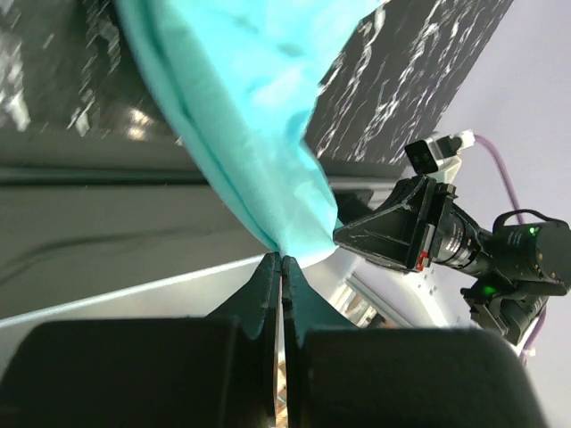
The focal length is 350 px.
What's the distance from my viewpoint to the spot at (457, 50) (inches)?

22.9 in.

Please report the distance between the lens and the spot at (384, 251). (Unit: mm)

359 mm.

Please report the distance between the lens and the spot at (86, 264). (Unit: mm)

298 mm.

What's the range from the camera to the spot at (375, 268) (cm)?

89.8 cm.

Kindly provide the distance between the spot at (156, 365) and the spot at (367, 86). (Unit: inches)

18.6 in.

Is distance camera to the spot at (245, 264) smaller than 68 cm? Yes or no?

Yes.

